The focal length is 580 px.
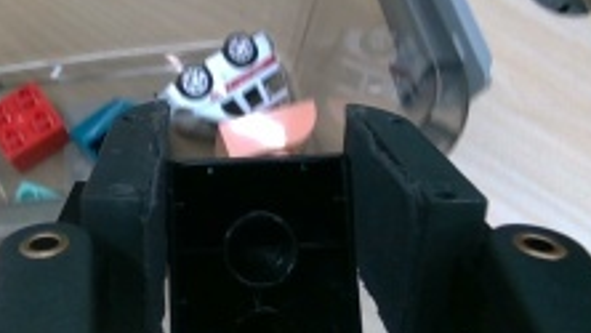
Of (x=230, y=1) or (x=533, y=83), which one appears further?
(x=533, y=83)

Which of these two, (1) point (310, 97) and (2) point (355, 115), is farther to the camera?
(1) point (310, 97)

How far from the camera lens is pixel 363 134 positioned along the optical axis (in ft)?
0.31

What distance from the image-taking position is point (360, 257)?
9.5 centimetres

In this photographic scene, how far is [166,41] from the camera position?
12.76 inches

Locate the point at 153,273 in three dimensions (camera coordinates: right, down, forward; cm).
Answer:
(-2.0, 1.5, 7.9)

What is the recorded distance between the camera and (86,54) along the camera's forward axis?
31.3 centimetres

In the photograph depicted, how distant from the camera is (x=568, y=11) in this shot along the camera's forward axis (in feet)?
1.26

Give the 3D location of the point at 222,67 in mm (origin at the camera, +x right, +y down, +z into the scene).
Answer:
(-35, -46, 268)

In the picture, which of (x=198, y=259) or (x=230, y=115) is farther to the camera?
(x=230, y=115)

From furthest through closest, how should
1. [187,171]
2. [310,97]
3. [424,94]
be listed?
[310,97] → [424,94] → [187,171]

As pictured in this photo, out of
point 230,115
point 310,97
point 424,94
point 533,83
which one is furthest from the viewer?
point 533,83

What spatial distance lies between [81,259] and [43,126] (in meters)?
0.23

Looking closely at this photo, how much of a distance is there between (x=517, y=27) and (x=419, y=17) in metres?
0.20

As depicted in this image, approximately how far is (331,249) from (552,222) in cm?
24.7

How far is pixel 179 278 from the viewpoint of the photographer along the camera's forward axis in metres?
0.09

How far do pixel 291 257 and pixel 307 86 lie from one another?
8.60 inches

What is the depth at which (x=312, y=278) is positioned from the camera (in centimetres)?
9.3

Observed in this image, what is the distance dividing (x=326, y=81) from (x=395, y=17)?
0.09 meters

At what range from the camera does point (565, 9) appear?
1.269 feet

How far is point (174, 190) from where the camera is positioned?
0.296 ft

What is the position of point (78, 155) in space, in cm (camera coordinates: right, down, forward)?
(-11.1, -0.5, 28.5)

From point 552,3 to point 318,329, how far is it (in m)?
0.36
